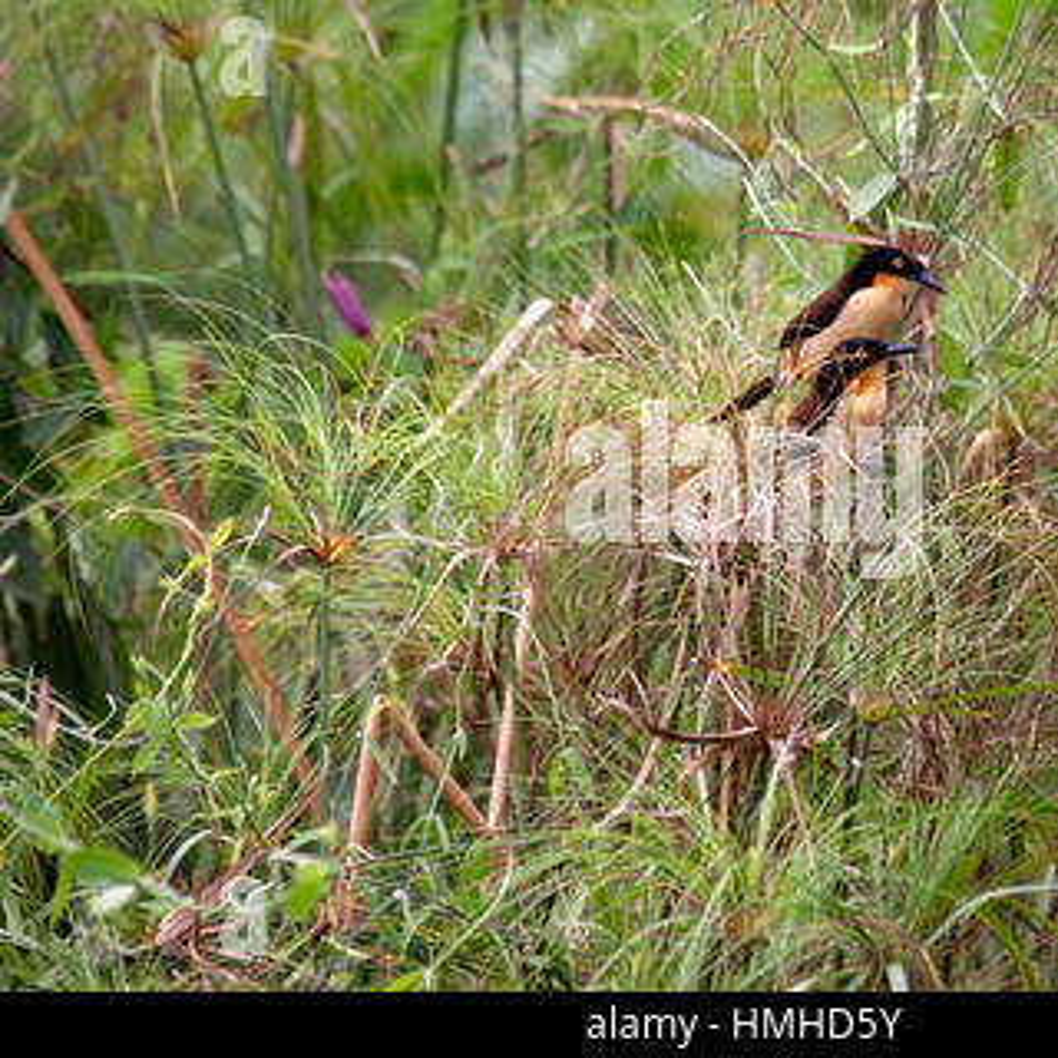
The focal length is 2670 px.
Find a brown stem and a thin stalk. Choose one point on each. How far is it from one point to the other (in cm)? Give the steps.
Brown stem: pixel (438, 772), depth: about 152.8 cm
Thin stalk: pixel (110, 226), depth: about 192.2 cm
Gap across the image: about 45.4 cm
Depth gap = 192.2 - 152.8 = 39.4 cm
Distance = sqrt(gap across the image^2 + depth gap^2) = sqrt(45.4^2 + 39.4^2) = 60.1 cm
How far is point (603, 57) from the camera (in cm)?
216.4
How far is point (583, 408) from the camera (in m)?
1.576
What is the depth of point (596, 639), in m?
1.578
